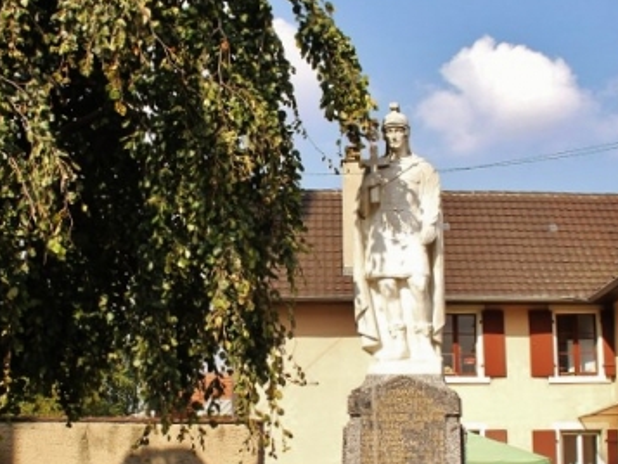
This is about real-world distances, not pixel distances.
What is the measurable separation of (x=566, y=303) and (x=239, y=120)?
18.0m

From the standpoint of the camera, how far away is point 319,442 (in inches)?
980

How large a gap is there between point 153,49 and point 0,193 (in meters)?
1.65

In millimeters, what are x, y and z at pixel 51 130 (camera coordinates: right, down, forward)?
(-2029, -796, 9680)

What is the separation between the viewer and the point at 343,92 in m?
10.6

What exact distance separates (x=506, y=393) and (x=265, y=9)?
17158 mm

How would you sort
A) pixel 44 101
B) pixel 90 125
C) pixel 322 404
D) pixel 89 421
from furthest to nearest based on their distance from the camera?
1. pixel 322 404
2. pixel 89 421
3. pixel 90 125
4. pixel 44 101

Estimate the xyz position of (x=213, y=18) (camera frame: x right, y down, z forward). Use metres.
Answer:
(-0.80, -1.80, 10.43)

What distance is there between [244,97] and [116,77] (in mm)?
1129

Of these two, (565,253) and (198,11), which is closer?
(198,11)

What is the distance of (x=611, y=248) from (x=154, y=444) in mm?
13749

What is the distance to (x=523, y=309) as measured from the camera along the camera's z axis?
26585 mm

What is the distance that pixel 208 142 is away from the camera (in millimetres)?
9783

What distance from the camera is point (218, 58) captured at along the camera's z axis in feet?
32.9

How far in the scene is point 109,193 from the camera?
1134cm

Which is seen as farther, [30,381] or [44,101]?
[30,381]

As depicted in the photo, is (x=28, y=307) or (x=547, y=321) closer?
(x=28, y=307)

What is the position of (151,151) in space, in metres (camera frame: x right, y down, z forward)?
(-1.27, -0.65, 9.93)

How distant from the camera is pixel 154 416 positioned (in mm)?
10550

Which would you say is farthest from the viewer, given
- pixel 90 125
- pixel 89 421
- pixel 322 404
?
pixel 322 404

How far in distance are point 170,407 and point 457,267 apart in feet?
56.5

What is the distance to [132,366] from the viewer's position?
1024cm

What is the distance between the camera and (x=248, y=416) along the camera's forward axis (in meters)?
9.86
